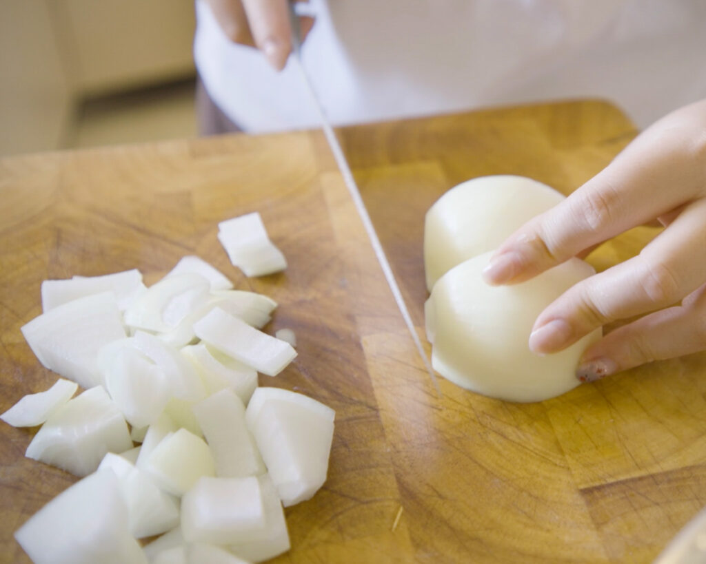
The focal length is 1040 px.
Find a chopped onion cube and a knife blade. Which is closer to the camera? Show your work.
Chopped onion cube: at (292, 441), depth: about 33.7 cm
Knife blade: at (355, 193), depth: about 40.8 cm
Compare the depths: 33.7 < 40.8
Closer to the camera: chopped onion cube
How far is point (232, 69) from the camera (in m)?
0.470
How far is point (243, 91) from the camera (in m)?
0.476
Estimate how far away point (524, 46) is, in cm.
44.1
